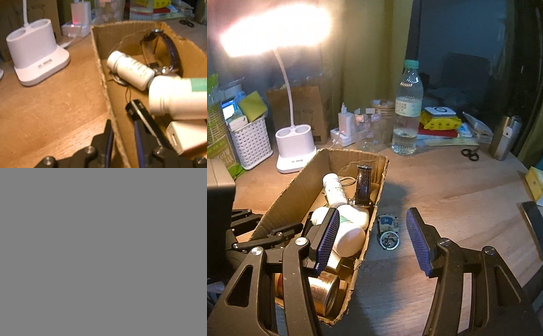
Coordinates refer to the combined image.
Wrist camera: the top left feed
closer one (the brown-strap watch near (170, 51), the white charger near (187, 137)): the white charger
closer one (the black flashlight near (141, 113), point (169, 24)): the black flashlight near (141, 113)
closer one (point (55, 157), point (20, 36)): point (55, 157)
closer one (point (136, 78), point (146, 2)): point (136, 78)
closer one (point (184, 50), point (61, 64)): point (184, 50)
